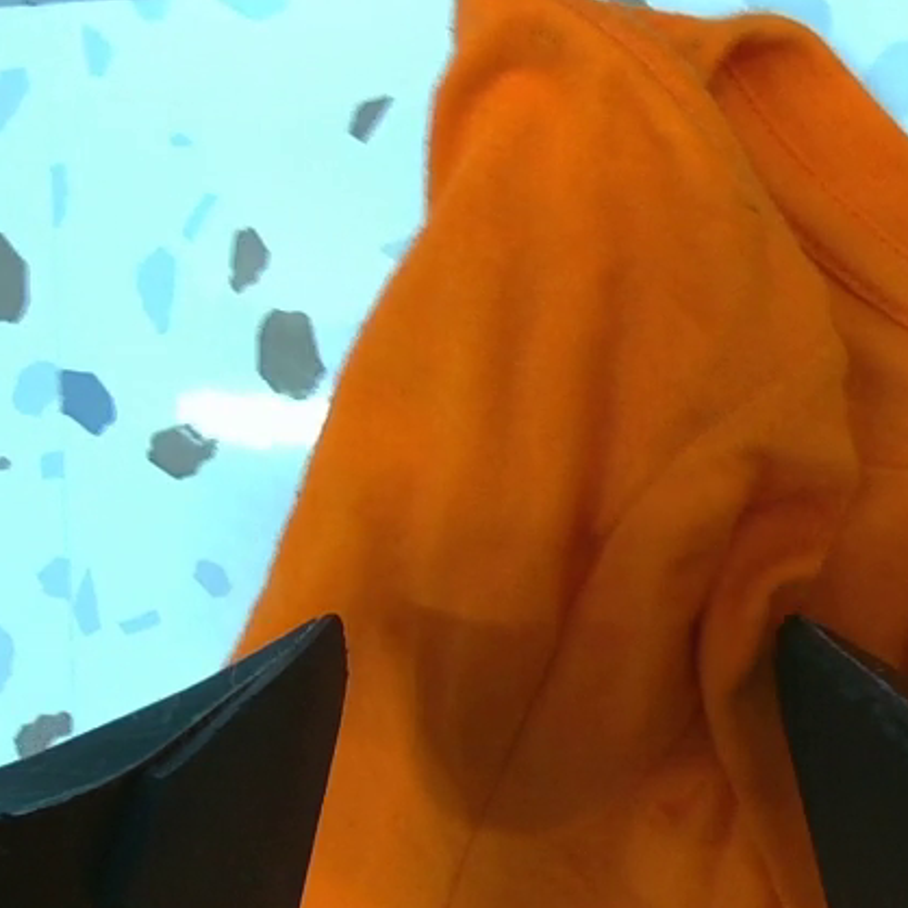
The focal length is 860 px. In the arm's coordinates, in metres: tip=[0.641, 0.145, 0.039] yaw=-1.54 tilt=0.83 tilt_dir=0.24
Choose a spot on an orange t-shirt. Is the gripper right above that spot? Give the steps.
Orange t-shirt: pixel (659, 411)
Going straight down, the gripper lands at: (559, 635)
Offset right in the image ≈ 0.018 m
Offset up in the image ≈ 0.037 m
Image right, in the arm's axes = (cos(yaw), sin(yaw)) = (cos(-1.54), sin(-1.54)) = (0.031, -1.000)
Image up, in the arm's axes = (-sin(yaw), cos(yaw)) = (1.000, 0.031)
Move = offset right · image right + offset up · image up = 0.018 · (0.031, -1.000) + 0.037 · (1.000, 0.031) = (0.038, -0.017) m
Target = tip + move = (0.641, 0.145) + (0.038, -0.017) = (0.679, 0.128) m
Distance to move = √(0.038² + (-0.017)²) = 0.042 m
Lined up (within 0.02 m)? 0.042 ≥ 0.02, so no
